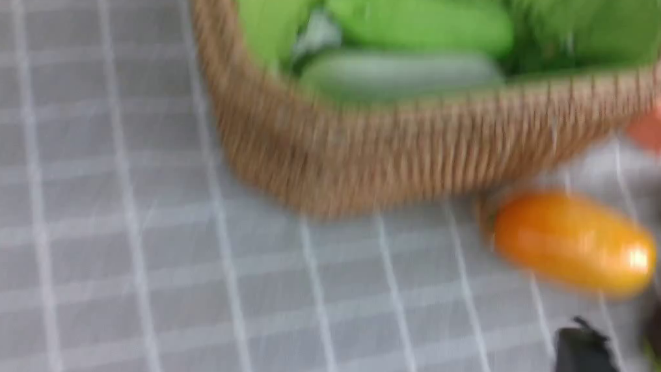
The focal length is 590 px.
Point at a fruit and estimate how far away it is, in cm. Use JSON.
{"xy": [561, 235], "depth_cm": 35.0}
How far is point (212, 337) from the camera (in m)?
0.347
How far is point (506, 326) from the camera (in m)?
0.398
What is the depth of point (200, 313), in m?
0.349
